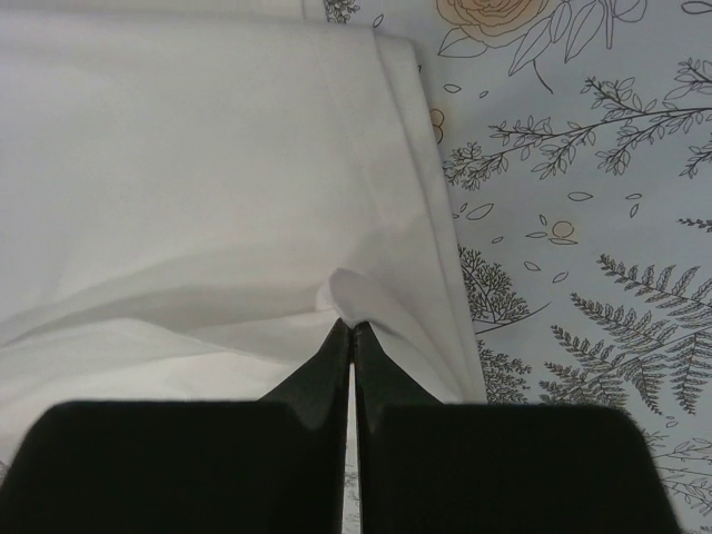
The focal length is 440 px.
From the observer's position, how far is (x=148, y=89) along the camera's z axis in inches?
7.11

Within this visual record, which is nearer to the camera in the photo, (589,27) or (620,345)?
(589,27)

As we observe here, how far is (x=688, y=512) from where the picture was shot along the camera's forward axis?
224mm

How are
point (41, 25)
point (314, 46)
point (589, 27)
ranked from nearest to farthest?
point (589, 27) < point (314, 46) < point (41, 25)

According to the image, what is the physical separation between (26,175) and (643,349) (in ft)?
0.997

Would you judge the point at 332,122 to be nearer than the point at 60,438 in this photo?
No

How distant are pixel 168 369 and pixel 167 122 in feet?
0.487

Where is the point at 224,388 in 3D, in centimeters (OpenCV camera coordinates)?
(-7.8, 6.9, 25.6)

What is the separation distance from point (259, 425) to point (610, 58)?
15.7cm

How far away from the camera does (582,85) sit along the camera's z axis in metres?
0.142

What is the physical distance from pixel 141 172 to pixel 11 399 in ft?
0.776

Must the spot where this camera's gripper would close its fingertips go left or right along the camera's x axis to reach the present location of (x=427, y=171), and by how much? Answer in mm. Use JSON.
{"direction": "right", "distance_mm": 29}

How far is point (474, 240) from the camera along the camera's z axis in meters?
0.179

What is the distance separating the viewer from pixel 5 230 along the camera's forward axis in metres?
0.242

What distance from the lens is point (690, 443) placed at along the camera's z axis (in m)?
0.202

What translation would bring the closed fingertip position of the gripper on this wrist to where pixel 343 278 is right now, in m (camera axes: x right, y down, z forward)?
(-0.005, -0.016, 0.052)

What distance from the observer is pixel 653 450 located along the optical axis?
21.0 centimetres

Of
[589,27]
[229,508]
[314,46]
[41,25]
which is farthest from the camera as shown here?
[41,25]

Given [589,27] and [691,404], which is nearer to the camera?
[589,27]

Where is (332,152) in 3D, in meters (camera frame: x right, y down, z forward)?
(-0.010, -0.047, 0.174)

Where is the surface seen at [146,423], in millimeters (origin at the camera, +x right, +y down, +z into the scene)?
(-16, 12, 33)

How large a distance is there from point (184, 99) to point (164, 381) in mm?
171

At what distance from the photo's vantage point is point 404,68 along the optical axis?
5.98 inches

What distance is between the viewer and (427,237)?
0.180 metres

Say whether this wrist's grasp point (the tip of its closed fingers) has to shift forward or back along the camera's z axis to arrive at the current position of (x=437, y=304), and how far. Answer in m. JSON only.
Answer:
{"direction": "forward", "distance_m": 0.045}

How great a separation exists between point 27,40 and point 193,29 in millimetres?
80

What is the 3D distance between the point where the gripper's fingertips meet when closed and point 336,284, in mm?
56
